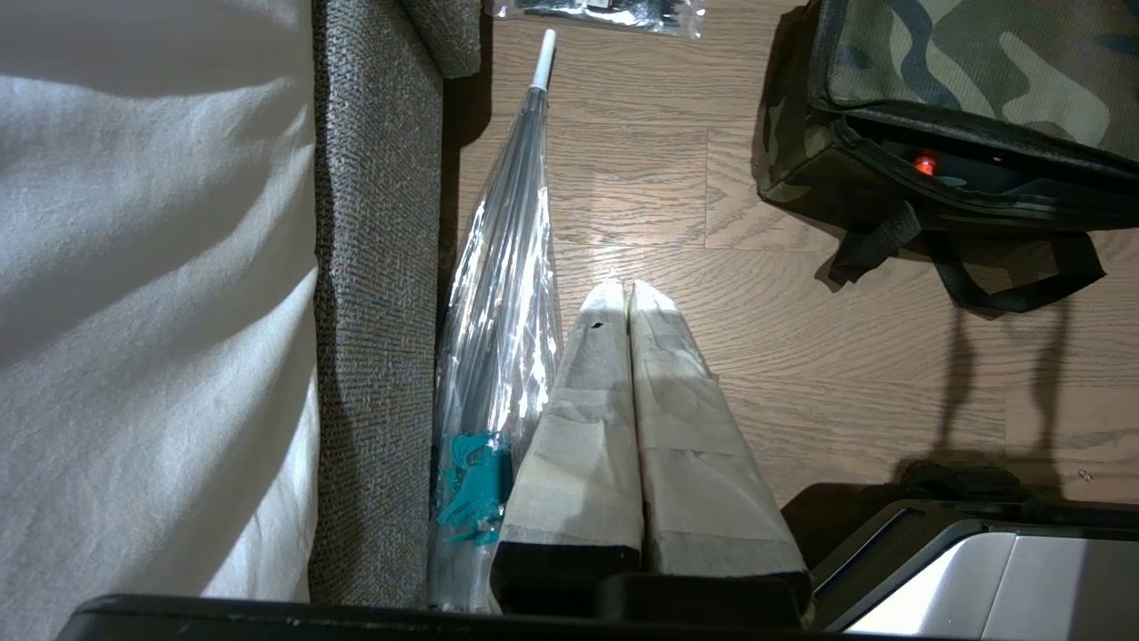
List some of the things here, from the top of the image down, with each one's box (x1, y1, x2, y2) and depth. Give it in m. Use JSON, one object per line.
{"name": "camouflage bag", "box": [756, 0, 1139, 312], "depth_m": 0.431}
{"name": "white mattress", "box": [0, 0, 319, 640], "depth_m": 0.183}
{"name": "grey fabric bed frame", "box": [309, 0, 480, 607], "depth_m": 0.354}
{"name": "clear plastic umbrella", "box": [428, 30, 561, 612], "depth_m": 0.560}

